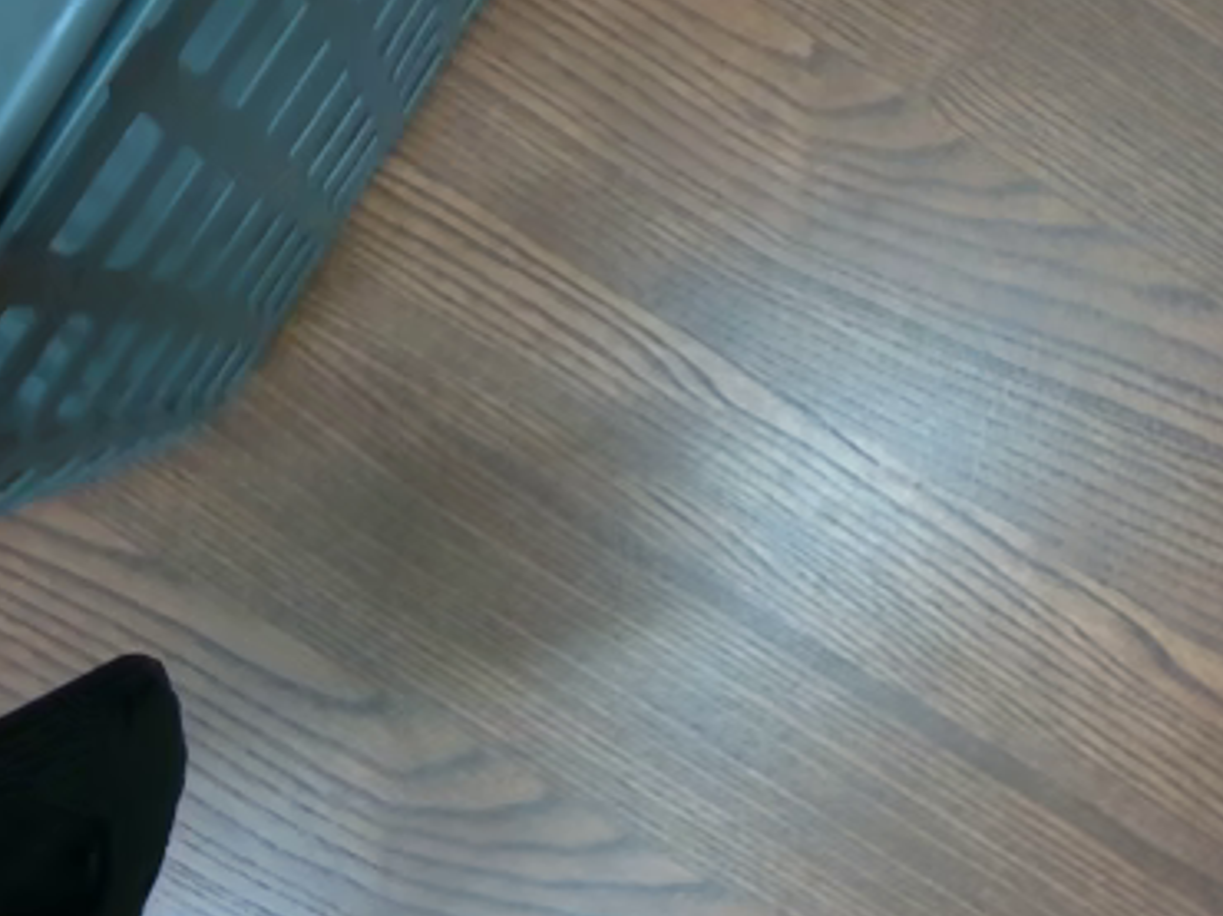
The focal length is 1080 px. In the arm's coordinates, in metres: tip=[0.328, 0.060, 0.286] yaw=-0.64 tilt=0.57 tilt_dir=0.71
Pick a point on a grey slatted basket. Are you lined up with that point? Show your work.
Grey slatted basket: pixel (11, 276)
Spot straight below the gripper: (602, 516)
Error right in the image ~ -0.094 m
Error up in the image ~ 0.048 m
Image right, in the arm's axes = (cos(yaw), sin(yaw)) = (cos(-0.64), sin(-0.64)) = (0.802, -0.597)
Image up, in the arm's axes = (-sin(yaw), cos(yaw)) = (0.597, 0.802)
Move = error right * image right + error up * image up = -0.094 * (0.802, -0.597) + 0.048 * (0.597, 0.802) = (-0.047, 0.095) m
Goal = tip + move = (0.328, 0.060) + (-0.047, 0.095) = (0.281, 0.155) m
Length of the move = sqrt((-0.047)**2 + 0.095**2) = 0.106 m
Lined up (within 0.02 m)? 0.106 >= 0.02, so no
